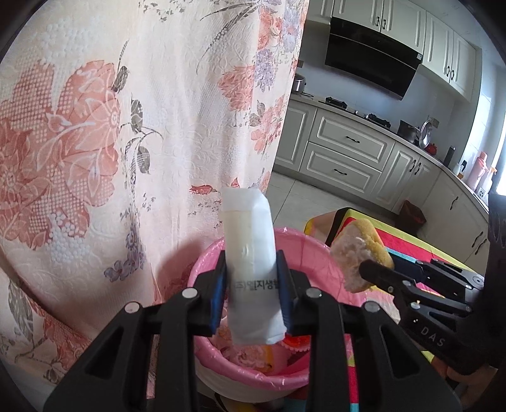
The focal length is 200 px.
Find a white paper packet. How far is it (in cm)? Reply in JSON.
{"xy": [255, 318], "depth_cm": 9.7}
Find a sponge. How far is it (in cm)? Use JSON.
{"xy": [357, 243], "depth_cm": 15.8}
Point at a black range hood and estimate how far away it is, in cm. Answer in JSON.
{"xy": [387, 72], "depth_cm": 118.5}
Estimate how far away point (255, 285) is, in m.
0.098
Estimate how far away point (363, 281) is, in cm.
14.9
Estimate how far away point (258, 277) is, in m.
0.099
